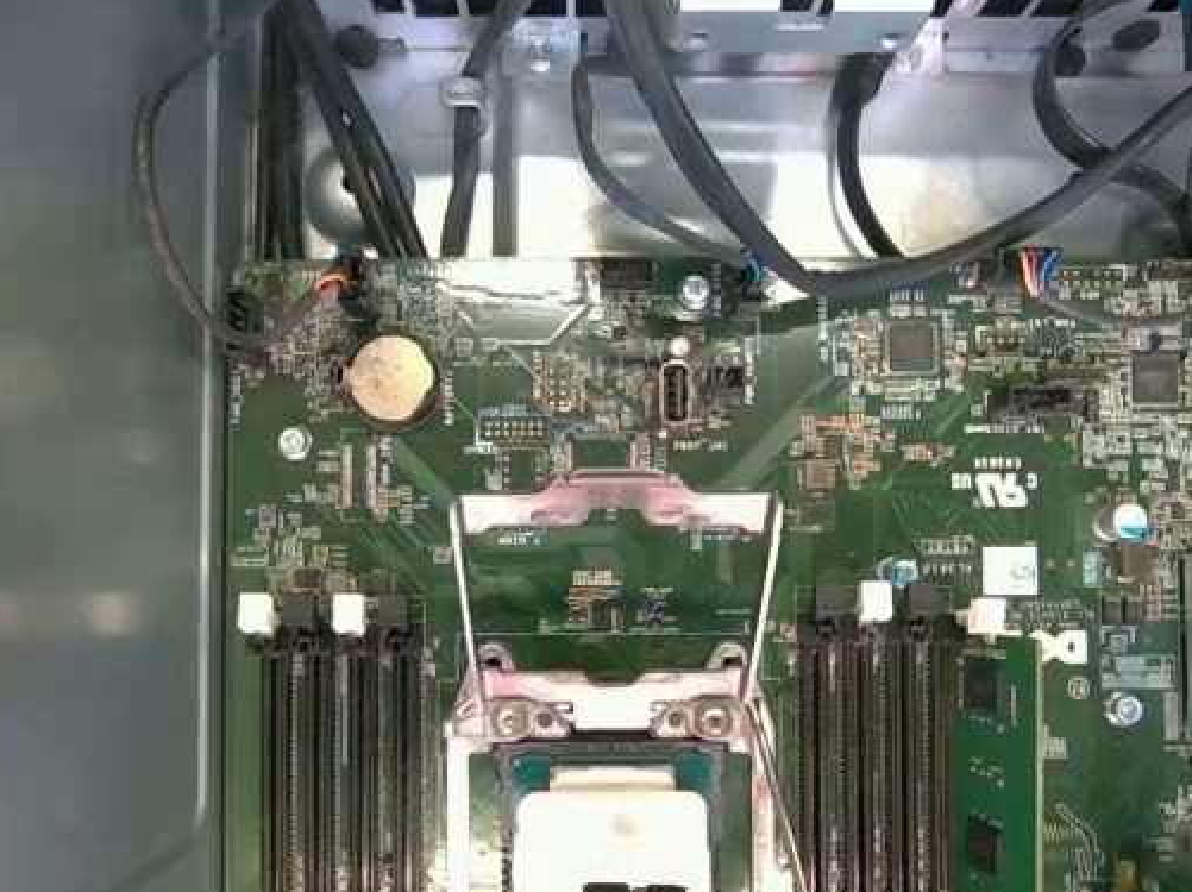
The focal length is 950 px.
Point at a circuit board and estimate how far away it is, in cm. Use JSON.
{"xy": [955, 446], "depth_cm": 22.2}
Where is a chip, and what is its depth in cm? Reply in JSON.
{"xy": [912, 338], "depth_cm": 22.3}
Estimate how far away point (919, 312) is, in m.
0.224
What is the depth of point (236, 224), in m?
0.230
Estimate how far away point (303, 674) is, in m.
0.217
